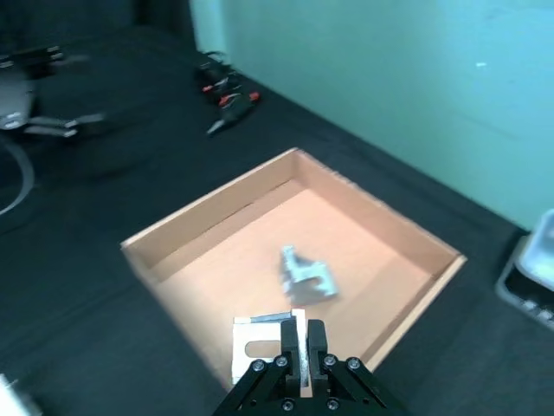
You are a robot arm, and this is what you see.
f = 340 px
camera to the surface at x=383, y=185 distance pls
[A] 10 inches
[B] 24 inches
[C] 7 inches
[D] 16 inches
[D]
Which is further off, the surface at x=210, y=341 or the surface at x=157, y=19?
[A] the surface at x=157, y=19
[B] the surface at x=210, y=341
[A]
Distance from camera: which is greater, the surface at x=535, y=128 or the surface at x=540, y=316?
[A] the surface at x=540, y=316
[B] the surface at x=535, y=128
[B]
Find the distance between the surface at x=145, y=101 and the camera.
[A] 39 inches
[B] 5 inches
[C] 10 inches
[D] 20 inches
[D]
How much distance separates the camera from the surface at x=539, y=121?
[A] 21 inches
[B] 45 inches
[A]
